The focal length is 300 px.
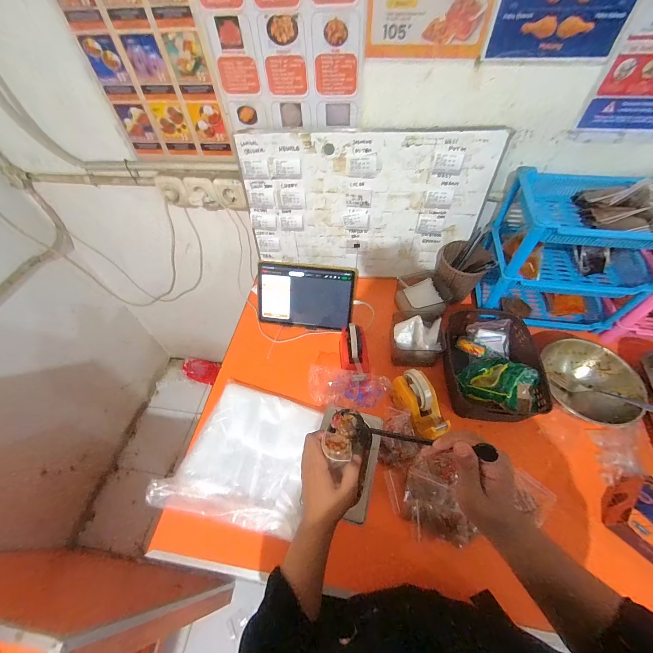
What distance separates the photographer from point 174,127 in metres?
0.72

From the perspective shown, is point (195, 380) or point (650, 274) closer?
point (650, 274)

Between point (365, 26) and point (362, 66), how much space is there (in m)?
0.06

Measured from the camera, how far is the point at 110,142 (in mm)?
823

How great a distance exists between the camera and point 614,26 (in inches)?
19.18

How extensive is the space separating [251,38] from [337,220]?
38.6 cm

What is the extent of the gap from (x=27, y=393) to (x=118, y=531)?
0.73m

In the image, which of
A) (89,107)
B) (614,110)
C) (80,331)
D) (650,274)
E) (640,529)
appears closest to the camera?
(640,529)

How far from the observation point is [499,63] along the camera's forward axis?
54.1cm

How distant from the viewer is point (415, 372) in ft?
2.00

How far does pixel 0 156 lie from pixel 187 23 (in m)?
0.78

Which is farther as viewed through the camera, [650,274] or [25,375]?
[25,375]

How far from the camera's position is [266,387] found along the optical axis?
730mm

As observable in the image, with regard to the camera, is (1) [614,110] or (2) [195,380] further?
(2) [195,380]

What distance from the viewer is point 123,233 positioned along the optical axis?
1071 mm

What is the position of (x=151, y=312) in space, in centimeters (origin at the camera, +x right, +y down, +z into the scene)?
(-86.0, -6.9, 147.0)

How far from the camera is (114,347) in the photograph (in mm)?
1407

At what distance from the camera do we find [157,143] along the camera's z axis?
776mm

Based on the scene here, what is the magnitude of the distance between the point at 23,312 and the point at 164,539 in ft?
3.27

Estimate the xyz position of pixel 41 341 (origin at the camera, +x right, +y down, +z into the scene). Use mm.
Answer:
(-1070, 58, 1122)

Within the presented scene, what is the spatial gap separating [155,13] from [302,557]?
37.35 inches

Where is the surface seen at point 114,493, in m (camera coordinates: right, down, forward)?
(-0.980, 0.772, 1.381)

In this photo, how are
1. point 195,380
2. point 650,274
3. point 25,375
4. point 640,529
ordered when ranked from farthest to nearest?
point 195,380
point 25,375
point 650,274
point 640,529
